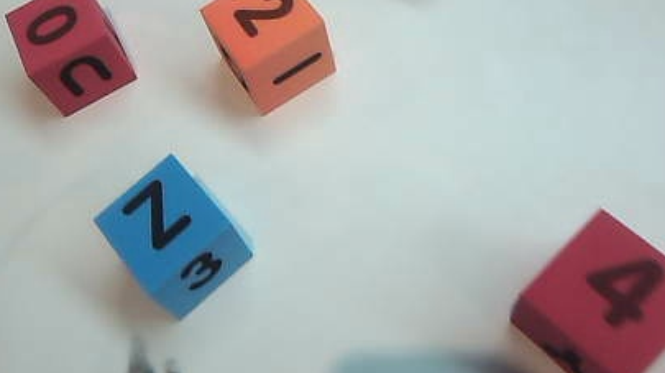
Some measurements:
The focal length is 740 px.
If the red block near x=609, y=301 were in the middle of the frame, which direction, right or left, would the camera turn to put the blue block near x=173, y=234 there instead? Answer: left
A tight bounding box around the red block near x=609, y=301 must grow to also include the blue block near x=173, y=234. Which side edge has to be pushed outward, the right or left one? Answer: left
